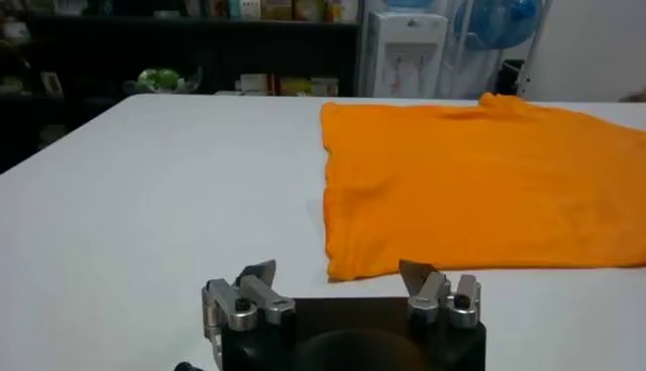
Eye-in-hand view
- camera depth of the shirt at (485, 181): 42.1 cm
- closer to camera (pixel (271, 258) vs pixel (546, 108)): pixel (271, 258)
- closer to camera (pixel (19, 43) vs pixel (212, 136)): pixel (212, 136)
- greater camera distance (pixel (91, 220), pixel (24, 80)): pixel (24, 80)
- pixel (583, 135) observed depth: 55.1 cm
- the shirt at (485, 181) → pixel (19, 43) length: 181.6 cm
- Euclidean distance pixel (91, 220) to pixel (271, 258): 20.3 cm
